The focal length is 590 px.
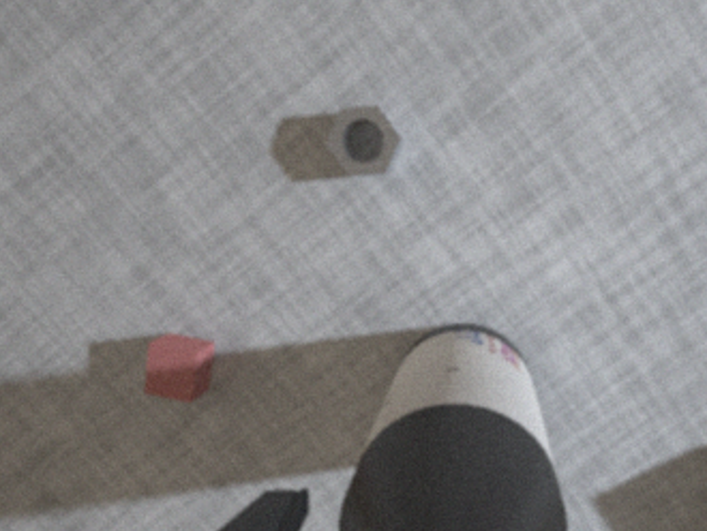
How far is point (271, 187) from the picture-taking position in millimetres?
267

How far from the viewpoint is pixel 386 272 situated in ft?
0.859

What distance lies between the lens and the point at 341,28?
0.252 m

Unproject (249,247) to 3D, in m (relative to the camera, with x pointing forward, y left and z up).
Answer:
(0.273, 0.043, 0.007)

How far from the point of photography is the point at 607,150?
0.772 ft

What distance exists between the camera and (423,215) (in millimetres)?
255

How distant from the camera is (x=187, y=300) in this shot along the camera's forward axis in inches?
11.11

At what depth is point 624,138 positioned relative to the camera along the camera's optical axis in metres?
0.233

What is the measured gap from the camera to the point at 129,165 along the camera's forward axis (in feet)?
0.913
